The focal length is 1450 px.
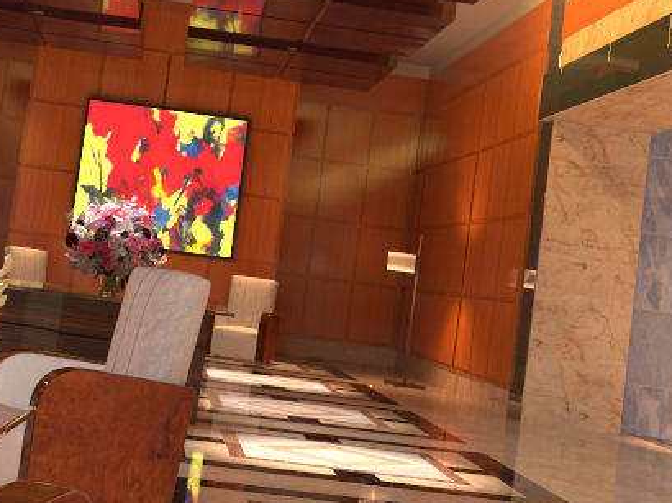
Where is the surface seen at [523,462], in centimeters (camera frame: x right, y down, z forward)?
(123, 138, 972)

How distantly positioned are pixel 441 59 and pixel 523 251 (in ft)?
20.5

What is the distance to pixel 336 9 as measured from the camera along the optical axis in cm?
1205

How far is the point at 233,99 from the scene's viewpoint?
57.7ft

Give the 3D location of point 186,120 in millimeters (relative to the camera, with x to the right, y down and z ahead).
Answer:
(-1813, -1585, 17444)

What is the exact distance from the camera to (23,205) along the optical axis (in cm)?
1726

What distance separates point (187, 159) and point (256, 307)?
2.00m

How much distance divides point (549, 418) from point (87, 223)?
218 inches

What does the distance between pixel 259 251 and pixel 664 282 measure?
225 inches

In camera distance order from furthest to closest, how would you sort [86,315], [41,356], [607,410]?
[607,410], [86,315], [41,356]

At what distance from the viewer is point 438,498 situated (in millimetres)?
7416

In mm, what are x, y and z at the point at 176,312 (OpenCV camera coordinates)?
(-568, 213, 5176)

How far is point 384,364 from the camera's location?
2004 centimetres

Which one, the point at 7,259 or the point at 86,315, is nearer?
the point at 7,259

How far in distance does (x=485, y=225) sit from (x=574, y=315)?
2329mm

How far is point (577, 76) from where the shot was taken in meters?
12.3

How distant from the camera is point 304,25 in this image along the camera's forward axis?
42.7 feet

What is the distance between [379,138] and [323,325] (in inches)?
105

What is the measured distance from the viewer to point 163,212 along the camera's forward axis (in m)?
17.4

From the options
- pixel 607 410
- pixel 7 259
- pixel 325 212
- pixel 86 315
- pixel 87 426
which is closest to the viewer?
pixel 7 259

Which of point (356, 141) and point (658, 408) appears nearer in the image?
point (658, 408)

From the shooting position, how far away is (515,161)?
564 inches

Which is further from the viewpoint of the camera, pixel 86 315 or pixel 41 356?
pixel 86 315
